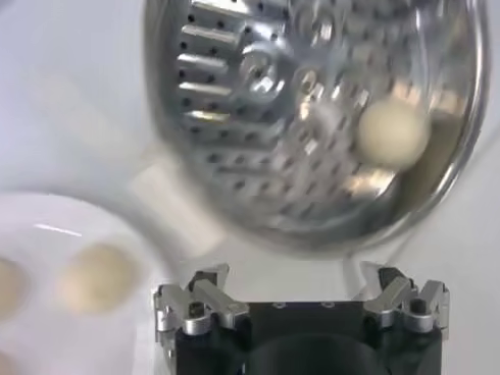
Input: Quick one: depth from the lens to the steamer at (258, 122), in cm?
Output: ~30.9 cm.
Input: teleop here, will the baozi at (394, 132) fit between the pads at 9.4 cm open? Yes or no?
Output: Yes.
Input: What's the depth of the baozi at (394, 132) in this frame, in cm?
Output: ~31.7 cm.
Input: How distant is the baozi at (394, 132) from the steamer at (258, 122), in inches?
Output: ~5.0 in.
